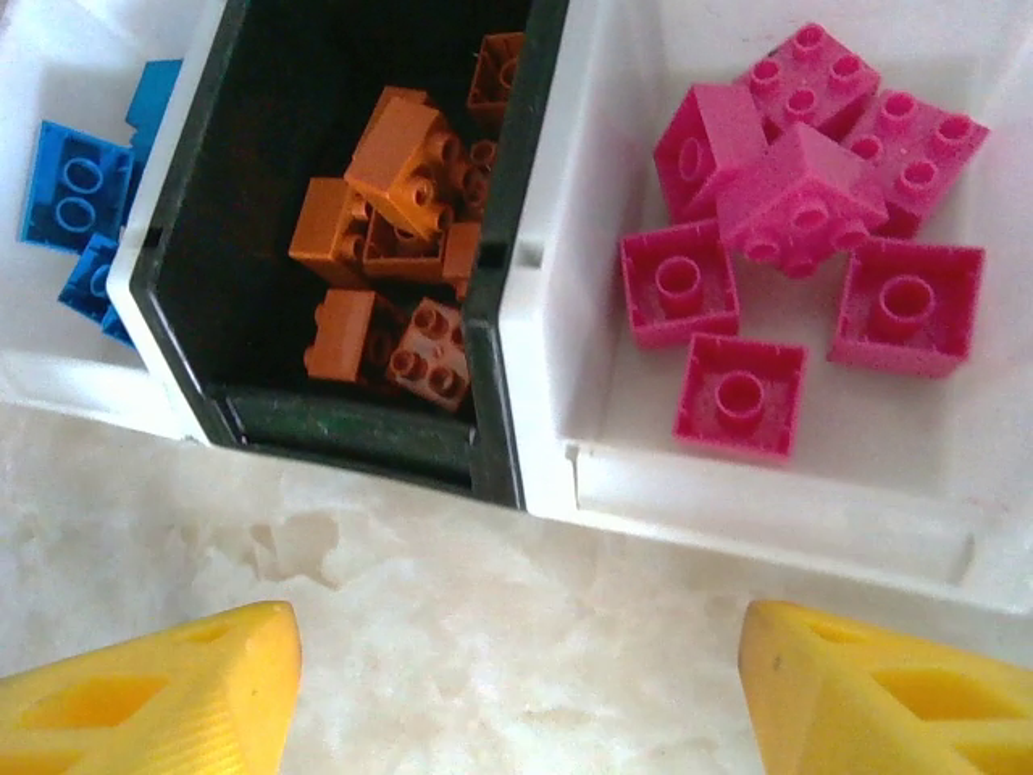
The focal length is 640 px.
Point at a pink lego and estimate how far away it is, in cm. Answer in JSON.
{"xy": [909, 294], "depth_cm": 17.2}
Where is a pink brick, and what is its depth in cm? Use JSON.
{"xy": [920, 146], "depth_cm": 17.9}
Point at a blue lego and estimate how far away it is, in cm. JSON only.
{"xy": [81, 176], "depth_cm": 25.9}
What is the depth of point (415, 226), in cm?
20.8
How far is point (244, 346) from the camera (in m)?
0.220
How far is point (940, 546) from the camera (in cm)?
13.9
